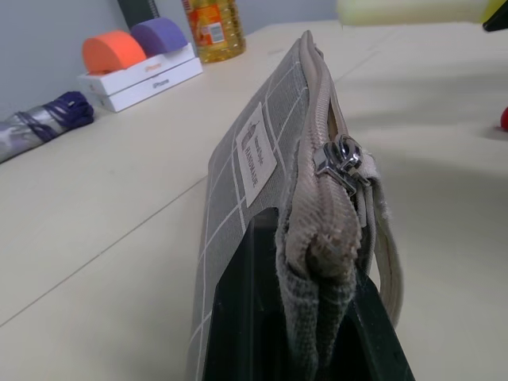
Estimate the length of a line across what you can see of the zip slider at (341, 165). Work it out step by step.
Actual span: about 1.3 cm
Endpoints: (327, 142), (356, 189)
Apparent span = sqrt((356 - 327)^2 + (189 - 142)^2) = 55 px
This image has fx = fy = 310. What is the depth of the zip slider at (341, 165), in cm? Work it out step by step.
Depth = focal length * actual span / apparent span = 310 * 1.3 / 55 = 7.3 cm
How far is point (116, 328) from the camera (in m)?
0.165
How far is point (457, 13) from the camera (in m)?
0.179
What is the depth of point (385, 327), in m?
0.061
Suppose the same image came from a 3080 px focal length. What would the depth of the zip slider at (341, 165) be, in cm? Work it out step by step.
Depth = focal length * actual span / apparent span = 3080 * 1.3 / 55 = 72.8 cm
